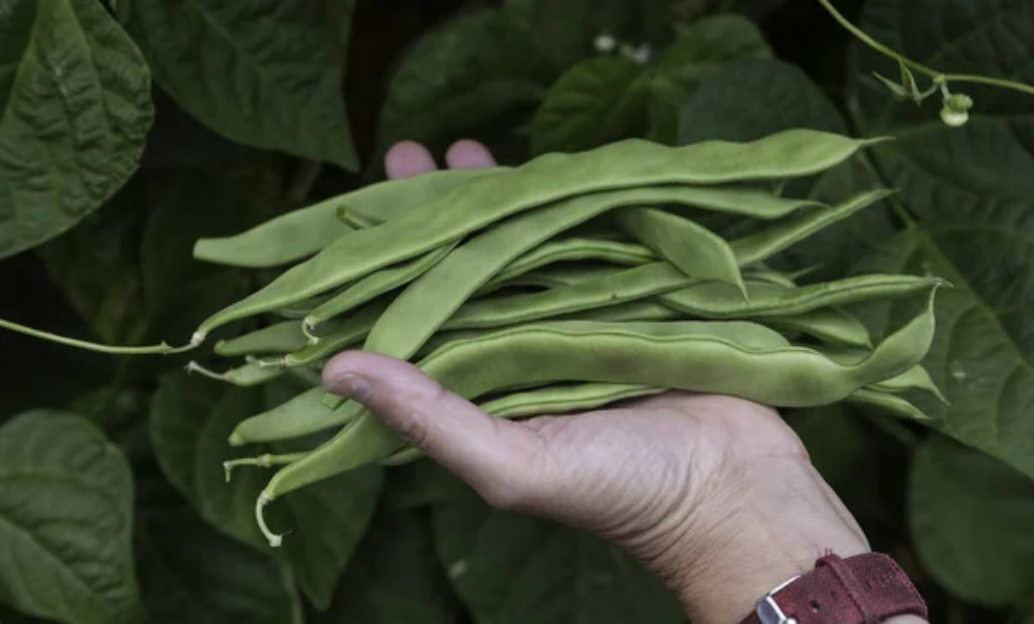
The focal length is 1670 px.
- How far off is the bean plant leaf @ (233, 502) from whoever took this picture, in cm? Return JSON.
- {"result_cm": 55.9}
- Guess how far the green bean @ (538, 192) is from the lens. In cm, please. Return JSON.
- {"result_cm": 49.3}
